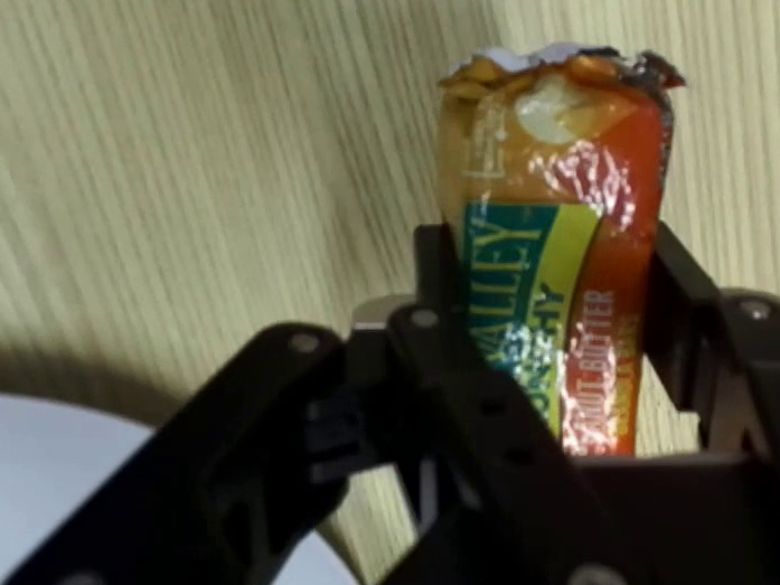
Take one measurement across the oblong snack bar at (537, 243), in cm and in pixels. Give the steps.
True span ≈ 3.6 cm
Opposite edges: (453, 232), (649, 258)
Span in the image = √((649 − 453)² + (258 − 232)²) = 198 px
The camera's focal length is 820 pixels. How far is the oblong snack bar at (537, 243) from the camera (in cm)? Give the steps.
Distance from the camera = focal length × true span / span in the image = 820 × 3.6 / 198 = 14.9 cm
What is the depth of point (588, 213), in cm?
14.5
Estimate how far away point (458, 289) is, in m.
0.147
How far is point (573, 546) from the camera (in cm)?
7.2
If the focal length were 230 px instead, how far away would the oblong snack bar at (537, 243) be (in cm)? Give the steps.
Distance from the camera = focal length × true span / span in the image = 230 × 3.6 / 198 = 4.2 cm
